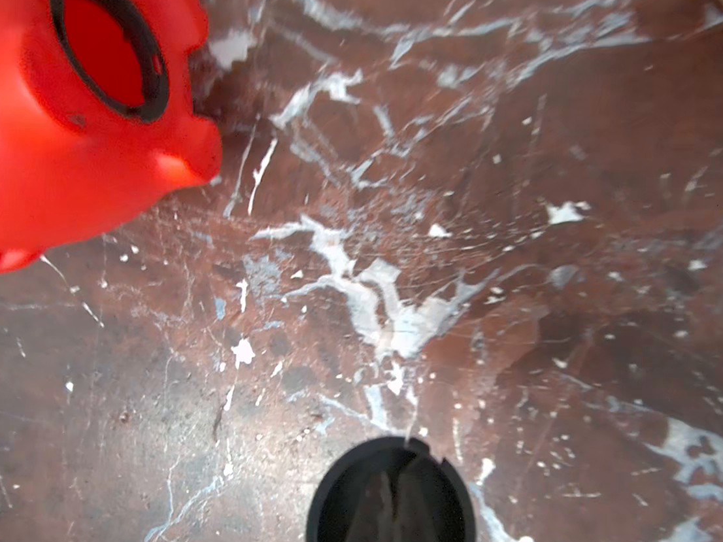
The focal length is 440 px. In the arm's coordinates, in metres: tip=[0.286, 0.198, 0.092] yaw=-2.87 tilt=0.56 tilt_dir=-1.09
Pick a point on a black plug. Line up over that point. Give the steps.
Black plug: pixel (330, 516)
Where the gripper would land: (416, 392)
Error right in the picture ≈ -0.013 m
Error up in the picture ≈ -0.005 m
Picture right, in the arm's axes = (cos(yaw), sin(yaw)) = (cos(-2.87), sin(-2.87)) = (-0.963, -0.268)
Picture up, in the arm's axes = (-sin(yaw), cos(yaw)) = (0.268, -0.963)
Move = error right × picture right + error up × picture up = -0.013 × (-0.963, -0.268) + (-0.005) × (0.268, -0.963) = (0.011, 0.008) m
New position = tip + move = (0.286, 0.198) + (0.011, 0.008) = (0.297, 0.206) m
Distance to move = √(0.011² + 0.008²) = 0.014 m
Lined up to begin with (within 0.02 m)? 0.014 < 0.02, so yes
